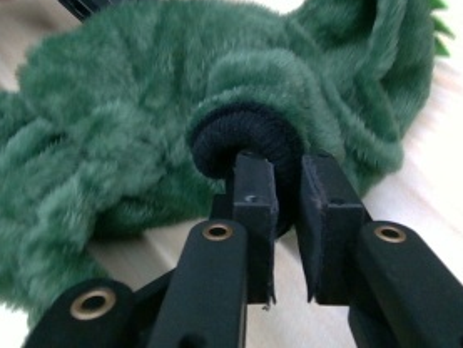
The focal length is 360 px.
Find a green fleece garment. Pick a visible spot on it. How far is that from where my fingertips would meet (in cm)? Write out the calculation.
Where the fingertips would meet: at (273, 175), depth: about 11.2 cm
Green fleece garment: at (57, 159), depth: about 14.1 cm
Forward = object depth - fingertip depth = 14.1 - 11.2 = 2.9 cm
Right of the fingertips: about -8.2 cm
Down from the fingertips: about -0.4 cm
Distance = sqrt(forward^2 + right^2 + down^2) = sqrt(2.9^2 + (-8.2)^2 + (-0.4)^2) = 8.7 cm
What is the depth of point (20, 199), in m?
0.132
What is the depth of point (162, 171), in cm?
14.4
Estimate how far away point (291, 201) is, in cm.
9.9
